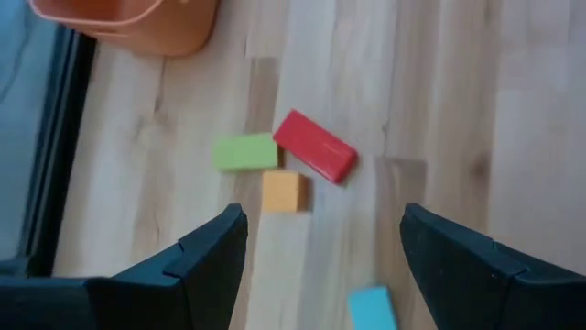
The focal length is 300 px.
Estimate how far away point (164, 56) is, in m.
0.31
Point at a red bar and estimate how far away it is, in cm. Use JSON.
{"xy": [316, 147], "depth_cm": 22.6}
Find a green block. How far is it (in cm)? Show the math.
Location: (244, 152)
Edge pixels: (244, 135), (247, 170)
Size in the image = sqrt((247 - 244)^2 + (170 - 135)^2) = 35 px
Real size ≈ 3.0 cm
Depth = focal length * real size / size in the image = 300 * 3.0 / 35 = 25.7 cm
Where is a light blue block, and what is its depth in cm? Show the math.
Location: (371, 308)
Edge pixels: (350, 315), (391, 306)
Size in the image = sqrt((391 - 350)^2 + (315 - 306)^2) = 42 px
Real size ≈ 3.1 cm
Depth = focal length * real size / size in the image = 300 * 3.1 / 42 = 22.1 cm
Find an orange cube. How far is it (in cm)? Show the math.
Location: (282, 192)
Edge pixels: (261, 191), (312, 193)
Size in the image = sqrt((312 - 261)^2 + (193 - 191)^2) = 51 px
Real size ≈ 4.3 cm
Depth = focal length * real size / size in the image = 300 * 4.3 / 51 = 25.3 cm
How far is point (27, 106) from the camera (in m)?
0.34
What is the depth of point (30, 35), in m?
0.35
